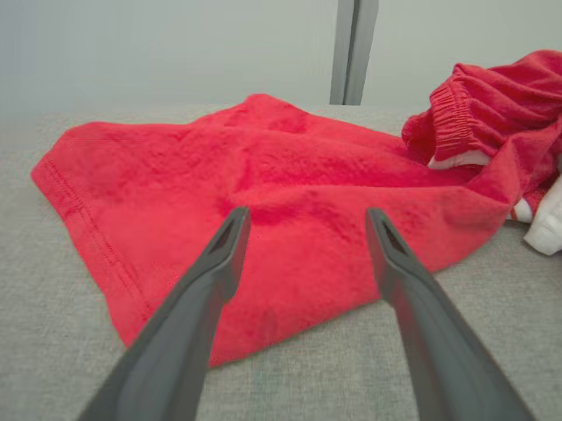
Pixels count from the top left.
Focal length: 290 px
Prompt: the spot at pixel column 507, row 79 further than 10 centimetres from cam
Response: yep

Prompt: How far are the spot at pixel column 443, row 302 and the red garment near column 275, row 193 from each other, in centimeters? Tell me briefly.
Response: Roughly 14.1 centimetres.

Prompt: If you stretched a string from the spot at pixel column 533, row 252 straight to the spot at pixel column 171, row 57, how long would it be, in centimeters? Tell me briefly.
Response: Straight line: 66.7 centimetres.

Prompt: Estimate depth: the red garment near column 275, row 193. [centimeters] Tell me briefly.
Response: Somewhere near 19.5 centimetres.

